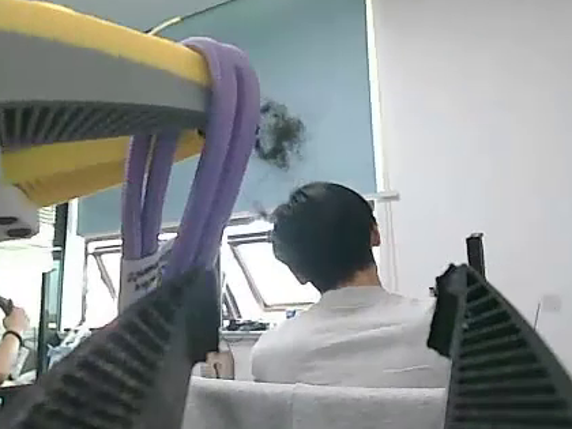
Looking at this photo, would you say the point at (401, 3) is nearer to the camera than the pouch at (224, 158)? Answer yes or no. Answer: no
